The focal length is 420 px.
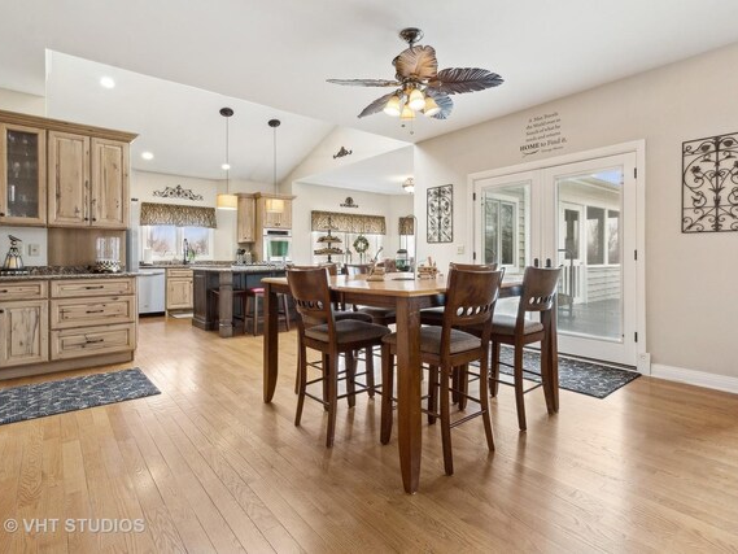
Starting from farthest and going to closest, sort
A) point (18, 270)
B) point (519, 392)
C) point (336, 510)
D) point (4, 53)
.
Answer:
point (18, 270), point (4, 53), point (519, 392), point (336, 510)

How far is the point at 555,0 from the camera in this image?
2.54 m

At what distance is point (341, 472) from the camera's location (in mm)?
1958

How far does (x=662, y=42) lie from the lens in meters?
2.99

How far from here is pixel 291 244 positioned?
882cm

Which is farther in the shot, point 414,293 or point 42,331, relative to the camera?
point 42,331

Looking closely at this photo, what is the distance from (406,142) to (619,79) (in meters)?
2.73

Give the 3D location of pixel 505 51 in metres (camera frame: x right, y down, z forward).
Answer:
(1.04, -1.72, 3.16)

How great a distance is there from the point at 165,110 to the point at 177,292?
307cm

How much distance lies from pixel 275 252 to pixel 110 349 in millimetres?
4777

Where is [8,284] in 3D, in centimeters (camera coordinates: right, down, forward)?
(-291, 6, 340)

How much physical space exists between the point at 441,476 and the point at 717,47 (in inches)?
144

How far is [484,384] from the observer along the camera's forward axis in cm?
207

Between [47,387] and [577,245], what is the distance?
4742mm

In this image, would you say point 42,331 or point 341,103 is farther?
point 341,103

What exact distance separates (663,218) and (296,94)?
3.42m

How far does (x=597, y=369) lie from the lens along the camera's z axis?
3.65m

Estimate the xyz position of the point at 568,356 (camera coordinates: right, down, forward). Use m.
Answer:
(1.98, 0.78, 4.09)

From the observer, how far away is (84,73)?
5.54 m

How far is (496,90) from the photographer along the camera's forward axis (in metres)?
3.82

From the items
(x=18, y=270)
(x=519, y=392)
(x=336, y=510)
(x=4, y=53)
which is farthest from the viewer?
(x=18, y=270)

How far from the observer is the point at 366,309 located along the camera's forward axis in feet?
10.5

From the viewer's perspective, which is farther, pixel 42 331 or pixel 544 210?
pixel 544 210
